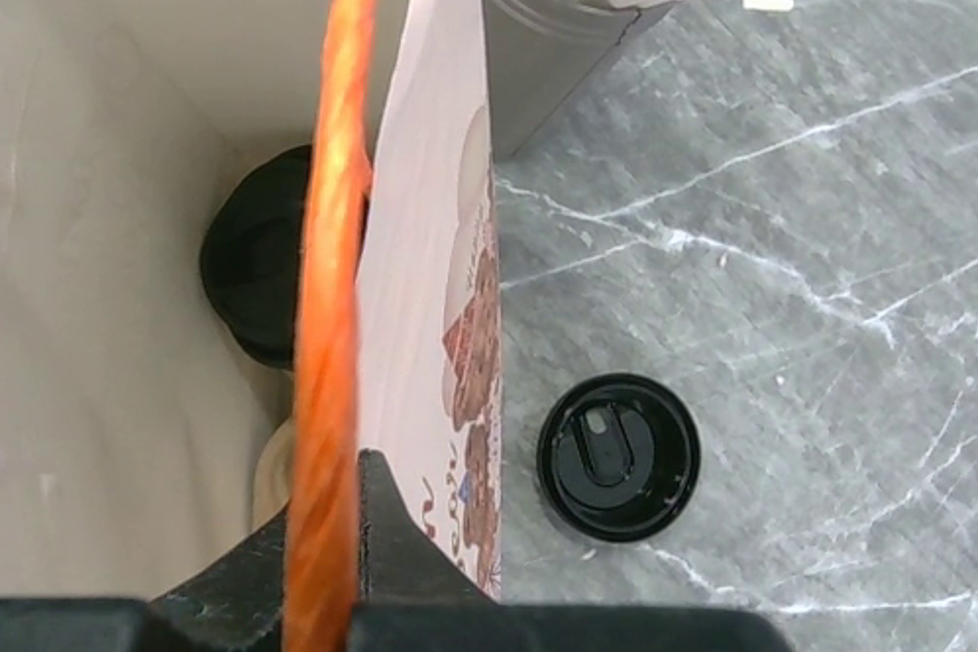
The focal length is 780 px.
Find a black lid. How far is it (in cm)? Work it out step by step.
Location: (617, 446)
Opposite edges: (581, 531), (655, 383)
Size in pixels = √((655 − 581)² + (531 − 383)²) = 165 px
True size ≈ 8.8 cm
Depth = focal length × true size / size in pixels = 780 × 8.8 / 165 = 41.6 cm
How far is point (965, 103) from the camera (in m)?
0.481
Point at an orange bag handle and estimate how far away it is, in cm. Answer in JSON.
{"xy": [334, 336], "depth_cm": 6.8}
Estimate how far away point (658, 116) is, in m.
0.450
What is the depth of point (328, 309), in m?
0.068
